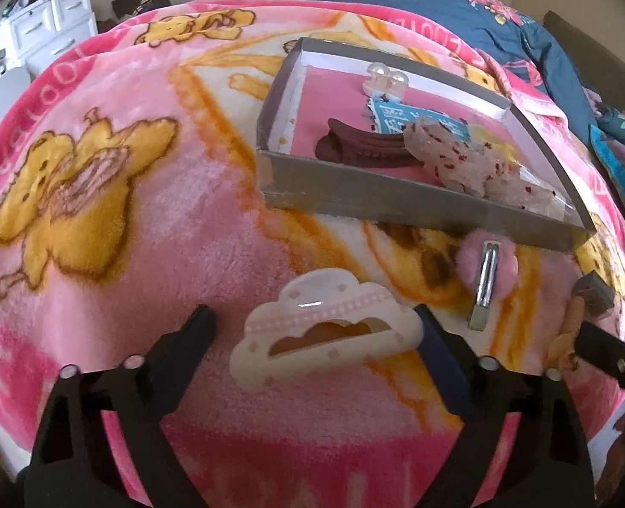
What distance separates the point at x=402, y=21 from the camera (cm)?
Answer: Approx. 35.3 cm
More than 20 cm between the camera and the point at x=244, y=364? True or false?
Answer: False
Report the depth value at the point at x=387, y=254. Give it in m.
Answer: Approx. 0.143 m
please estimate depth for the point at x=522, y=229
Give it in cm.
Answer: Approx. 14.2 cm
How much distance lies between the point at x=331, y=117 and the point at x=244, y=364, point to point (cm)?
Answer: Approx. 19.5 cm
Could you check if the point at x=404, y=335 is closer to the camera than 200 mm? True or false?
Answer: True
